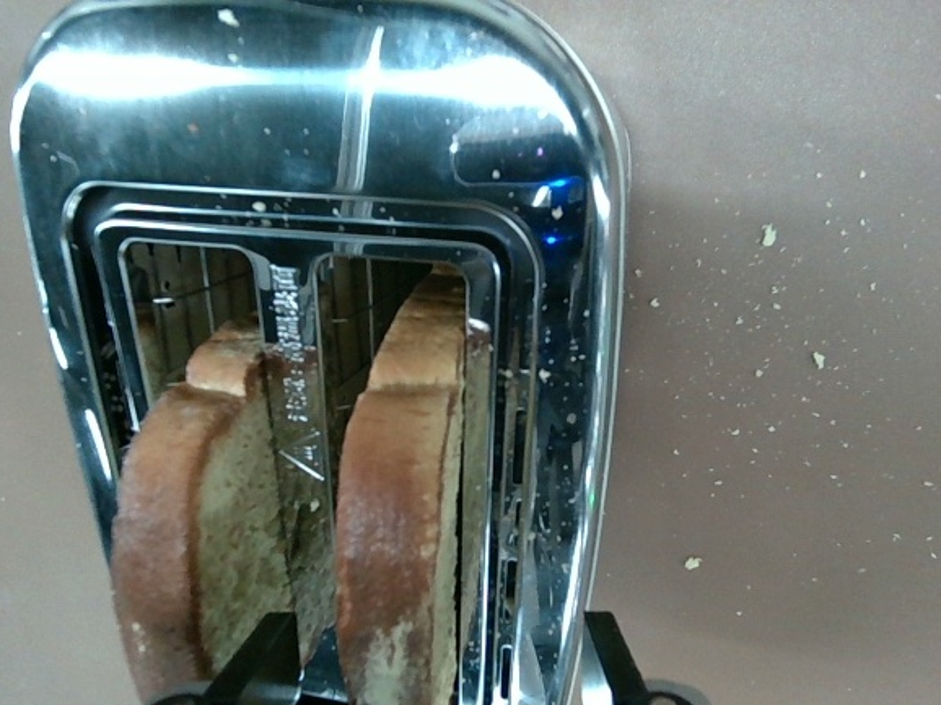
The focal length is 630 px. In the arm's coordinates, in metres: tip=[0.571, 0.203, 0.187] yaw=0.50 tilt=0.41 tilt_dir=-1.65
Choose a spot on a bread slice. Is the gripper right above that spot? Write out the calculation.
Bread slice: pixel (401, 554)
Where the gripper would land: (440, 636)
Error right in the image: about 0.005 m (measured in the arm's xy plane; from this camera angle, the point appears left of the landing spot)
Error up in the image: about 0.053 m
Image right, in the arm's axes = (cos(yaw), sin(yaw)) = (cos(0.50), sin(0.50)) = (0.878, 0.479)
Image up, in the arm's axes = (-sin(yaw), cos(yaw)) = (-0.479, 0.878)
Move = error right * image right + error up * image up = 0.005 * (0.878, 0.479) + 0.053 * (-0.479, 0.878) = (-0.021, 0.049) m
Goal = tip + move = (0.571, 0.203) + (-0.021, 0.049) = (0.550, 0.252) m
Length of the move = sqrt((-0.021)^2 + 0.049^2) = 0.053 m
Lined up (within 0.02 m)? 0.053 >= 0.02, so no
